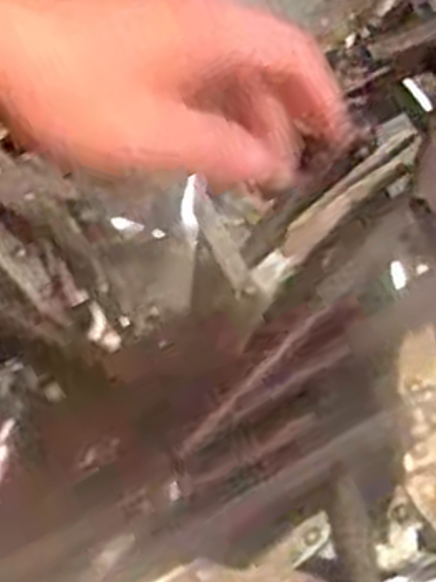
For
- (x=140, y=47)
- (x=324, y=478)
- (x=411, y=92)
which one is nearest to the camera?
(x=140, y=47)

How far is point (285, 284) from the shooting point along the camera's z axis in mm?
629

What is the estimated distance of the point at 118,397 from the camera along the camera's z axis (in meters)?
0.635

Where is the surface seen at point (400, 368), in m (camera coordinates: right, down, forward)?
(0.094, 0.039, 0.610)

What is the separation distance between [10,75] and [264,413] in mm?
279

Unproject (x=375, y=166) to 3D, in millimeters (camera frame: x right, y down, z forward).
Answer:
(87, -68, 632)

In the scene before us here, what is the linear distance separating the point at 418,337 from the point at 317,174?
0.106m

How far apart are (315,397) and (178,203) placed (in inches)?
5.33

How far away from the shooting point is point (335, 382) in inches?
24.03

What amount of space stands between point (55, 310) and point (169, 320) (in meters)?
0.065

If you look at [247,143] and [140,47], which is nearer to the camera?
[140,47]

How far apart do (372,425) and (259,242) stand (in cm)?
11.5

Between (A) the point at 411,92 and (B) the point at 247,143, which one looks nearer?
(B) the point at 247,143

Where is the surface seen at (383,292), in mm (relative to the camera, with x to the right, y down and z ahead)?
(88, 0, 622)

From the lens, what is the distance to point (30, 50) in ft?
1.248

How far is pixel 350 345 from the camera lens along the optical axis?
2.016 feet

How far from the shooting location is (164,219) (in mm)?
656

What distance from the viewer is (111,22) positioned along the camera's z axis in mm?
384

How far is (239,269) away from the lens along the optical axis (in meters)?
0.636

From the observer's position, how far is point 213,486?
0.602 metres

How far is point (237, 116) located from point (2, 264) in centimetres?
27.7

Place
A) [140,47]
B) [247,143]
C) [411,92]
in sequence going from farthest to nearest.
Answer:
[411,92]
[247,143]
[140,47]
